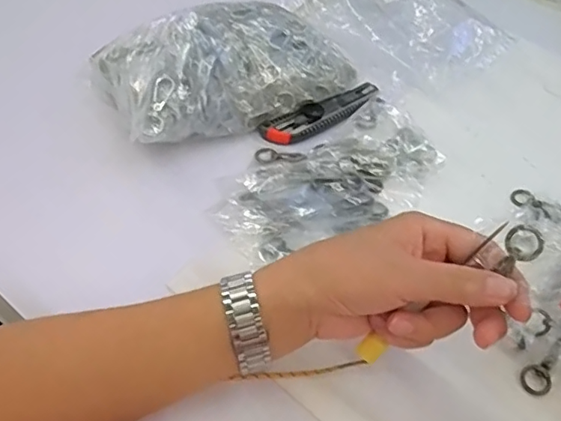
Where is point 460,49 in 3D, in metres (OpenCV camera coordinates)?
(0.215, -0.193, 0.622)

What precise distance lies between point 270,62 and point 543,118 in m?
0.32

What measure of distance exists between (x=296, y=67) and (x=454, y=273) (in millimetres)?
295

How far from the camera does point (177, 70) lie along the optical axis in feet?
1.61

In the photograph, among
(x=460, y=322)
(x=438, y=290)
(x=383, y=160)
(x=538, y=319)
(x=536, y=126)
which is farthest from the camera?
(x=536, y=126)

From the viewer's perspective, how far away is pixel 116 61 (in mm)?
514

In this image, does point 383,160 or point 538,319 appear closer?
point 538,319

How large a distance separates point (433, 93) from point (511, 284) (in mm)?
342

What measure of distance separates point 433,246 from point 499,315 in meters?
0.06

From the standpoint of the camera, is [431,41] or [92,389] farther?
[431,41]

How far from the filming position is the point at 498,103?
60.1cm

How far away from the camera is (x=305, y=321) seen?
12.88 inches

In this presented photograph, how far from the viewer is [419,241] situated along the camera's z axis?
13.27 inches

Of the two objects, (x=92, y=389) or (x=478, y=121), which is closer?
(x=92, y=389)

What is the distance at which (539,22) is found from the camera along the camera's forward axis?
72.2cm

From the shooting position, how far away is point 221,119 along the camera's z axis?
1.693 feet

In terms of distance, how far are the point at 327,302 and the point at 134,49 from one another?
0.33 metres

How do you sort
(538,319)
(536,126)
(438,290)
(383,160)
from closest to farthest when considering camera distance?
(438,290)
(538,319)
(383,160)
(536,126)

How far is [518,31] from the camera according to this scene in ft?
2.25

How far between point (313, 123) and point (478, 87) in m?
0.21

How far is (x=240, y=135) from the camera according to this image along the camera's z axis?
54.0cm

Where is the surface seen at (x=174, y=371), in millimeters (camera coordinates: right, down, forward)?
(-66, 101, 333)

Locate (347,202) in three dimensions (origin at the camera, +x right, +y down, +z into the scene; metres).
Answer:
(0.061, -0.007, 0.477)
